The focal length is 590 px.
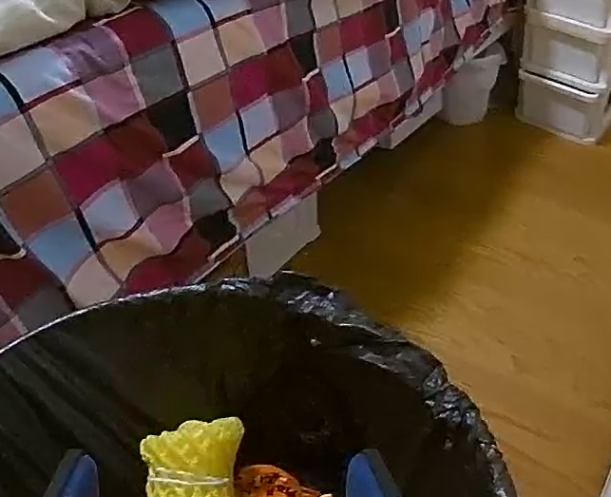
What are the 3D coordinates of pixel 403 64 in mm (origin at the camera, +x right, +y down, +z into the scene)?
(188, -346, 1055)

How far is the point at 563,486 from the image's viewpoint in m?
0.762

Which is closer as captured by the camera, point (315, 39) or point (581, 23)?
point (315, 39)

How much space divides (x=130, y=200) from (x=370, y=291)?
596mm

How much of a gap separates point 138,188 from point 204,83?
153 millimetres

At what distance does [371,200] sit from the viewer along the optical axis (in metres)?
1.328

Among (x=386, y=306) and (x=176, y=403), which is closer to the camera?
(x=176, y=403)

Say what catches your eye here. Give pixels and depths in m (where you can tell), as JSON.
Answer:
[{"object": "yellow foam net", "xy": [190, 486]}, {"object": "black liner", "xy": [223, 299], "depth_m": 0.283}]

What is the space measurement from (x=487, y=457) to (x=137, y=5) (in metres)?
0.568

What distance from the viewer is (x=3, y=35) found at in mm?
454

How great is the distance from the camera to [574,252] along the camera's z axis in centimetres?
117.9

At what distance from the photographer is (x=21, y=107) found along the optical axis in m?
0.479

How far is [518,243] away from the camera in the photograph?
1.208m

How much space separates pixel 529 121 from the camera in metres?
1.611

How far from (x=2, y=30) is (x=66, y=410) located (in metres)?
0.367

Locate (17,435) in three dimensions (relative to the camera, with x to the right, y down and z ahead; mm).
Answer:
(-141, 91, 253)

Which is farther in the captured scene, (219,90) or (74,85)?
(219,90)

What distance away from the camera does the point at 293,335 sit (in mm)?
278
